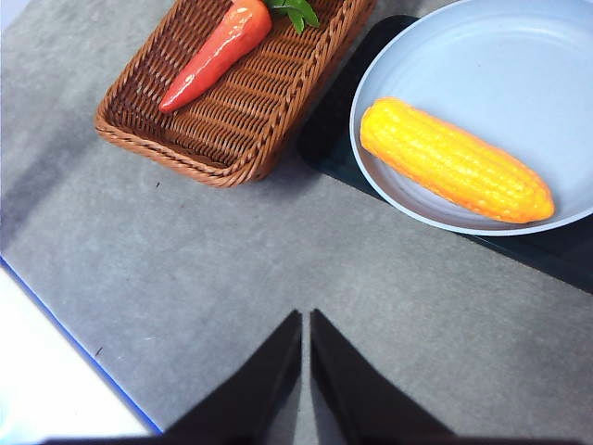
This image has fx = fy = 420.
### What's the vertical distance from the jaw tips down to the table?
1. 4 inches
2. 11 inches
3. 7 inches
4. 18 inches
3

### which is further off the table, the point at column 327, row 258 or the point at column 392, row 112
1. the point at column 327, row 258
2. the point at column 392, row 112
2

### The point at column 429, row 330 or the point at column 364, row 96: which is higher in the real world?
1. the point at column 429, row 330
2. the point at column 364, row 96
2

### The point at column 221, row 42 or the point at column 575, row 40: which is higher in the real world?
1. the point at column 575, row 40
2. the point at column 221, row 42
2

